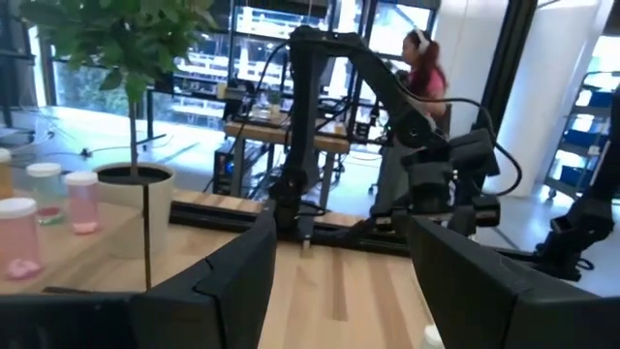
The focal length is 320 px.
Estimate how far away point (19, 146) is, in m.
3.157
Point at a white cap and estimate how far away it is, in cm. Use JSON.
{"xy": [44, 169], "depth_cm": 31.8}
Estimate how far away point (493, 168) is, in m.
0.480
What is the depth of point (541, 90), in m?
3.688
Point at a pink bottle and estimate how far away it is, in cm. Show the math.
Pixel: (20, 255)
Opposite edges: (21, 198), (21, 279)
Apparent size = 279 - 198 = 81 px
True size ≈ 6.7 cm
Distance from the camera = focal length * true size / apparent size = 320 * 6.7 / 81 = 26.5 cm
